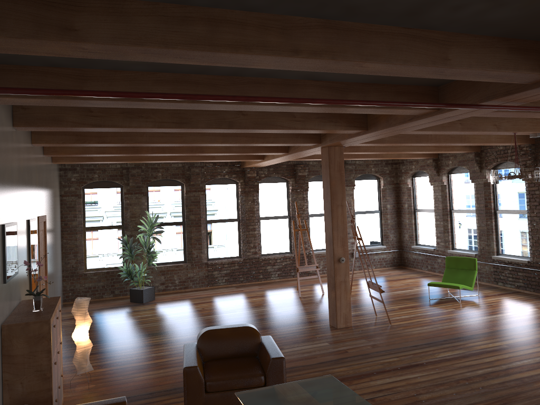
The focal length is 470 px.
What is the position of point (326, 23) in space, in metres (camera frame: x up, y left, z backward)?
(1.03, -0.37, -3.06)

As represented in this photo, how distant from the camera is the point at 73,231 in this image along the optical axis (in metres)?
11.0

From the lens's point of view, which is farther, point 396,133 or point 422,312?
point 422,312

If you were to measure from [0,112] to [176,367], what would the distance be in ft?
12.9

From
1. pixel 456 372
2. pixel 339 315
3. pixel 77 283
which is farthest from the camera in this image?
pixel 77 283

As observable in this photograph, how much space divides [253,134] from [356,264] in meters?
7.32

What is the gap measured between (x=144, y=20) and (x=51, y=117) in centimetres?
303

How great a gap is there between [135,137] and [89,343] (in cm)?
287

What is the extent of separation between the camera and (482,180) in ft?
36.1

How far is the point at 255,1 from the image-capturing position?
2.74m

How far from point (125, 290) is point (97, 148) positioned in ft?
15.0

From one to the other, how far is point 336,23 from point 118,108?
10.5ft

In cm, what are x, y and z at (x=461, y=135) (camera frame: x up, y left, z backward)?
(86, -366, -894)

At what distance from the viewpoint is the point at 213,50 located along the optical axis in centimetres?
279

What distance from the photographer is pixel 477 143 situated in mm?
9071

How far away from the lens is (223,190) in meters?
12.5

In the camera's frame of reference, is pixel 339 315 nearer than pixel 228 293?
Yes

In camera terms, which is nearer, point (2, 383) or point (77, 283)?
point (2, 383)

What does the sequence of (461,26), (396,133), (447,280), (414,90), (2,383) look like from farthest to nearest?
1. (447,280)
2. (396,133)
3. (414,90)
4. (2,383)
5. (461,26)

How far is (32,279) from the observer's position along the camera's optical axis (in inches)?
235

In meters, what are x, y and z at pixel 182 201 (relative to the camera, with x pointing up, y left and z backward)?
(-0.54, 2.25, -12.03)

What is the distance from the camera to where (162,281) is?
11.6 meters

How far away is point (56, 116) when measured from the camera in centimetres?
518
